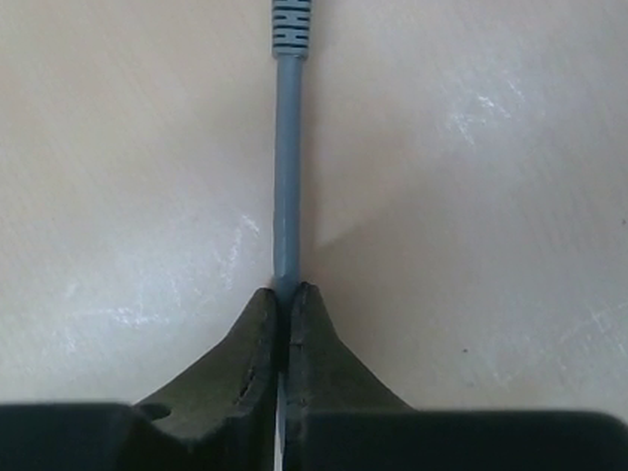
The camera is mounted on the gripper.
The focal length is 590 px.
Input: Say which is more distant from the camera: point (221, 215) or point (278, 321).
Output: Point (221, 215).
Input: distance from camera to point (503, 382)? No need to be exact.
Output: About 0.15 metres.
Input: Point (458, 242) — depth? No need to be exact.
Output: Close to 0.15 metres.
